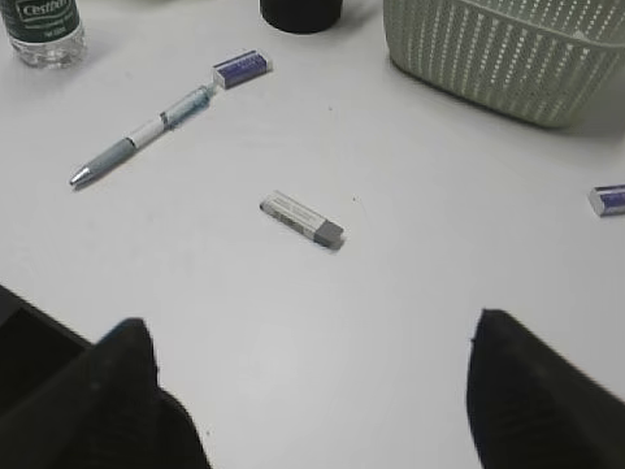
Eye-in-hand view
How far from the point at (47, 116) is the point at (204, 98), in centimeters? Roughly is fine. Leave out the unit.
12

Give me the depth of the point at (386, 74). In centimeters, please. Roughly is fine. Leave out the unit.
55

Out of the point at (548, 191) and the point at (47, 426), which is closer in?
point at (47, 426)

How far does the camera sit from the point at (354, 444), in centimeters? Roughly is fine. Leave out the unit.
35

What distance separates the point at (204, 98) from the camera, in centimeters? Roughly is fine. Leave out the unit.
51

